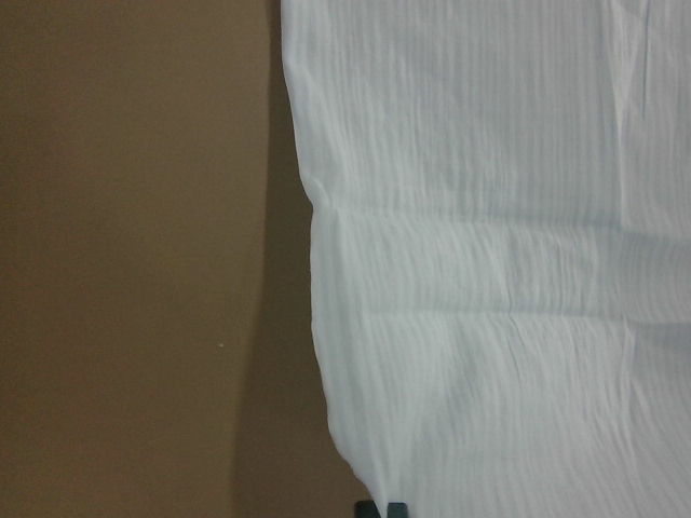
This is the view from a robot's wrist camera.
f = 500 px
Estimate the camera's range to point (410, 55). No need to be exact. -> Around 9 inches.
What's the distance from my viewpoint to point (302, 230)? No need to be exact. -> Around 8 inches.
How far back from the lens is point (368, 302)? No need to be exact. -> Around 9 inches.
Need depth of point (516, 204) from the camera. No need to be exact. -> Around 9 inches.
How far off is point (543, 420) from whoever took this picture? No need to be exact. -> Around 9 inches.
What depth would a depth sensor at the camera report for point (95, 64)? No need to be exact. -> Around 8 inches.
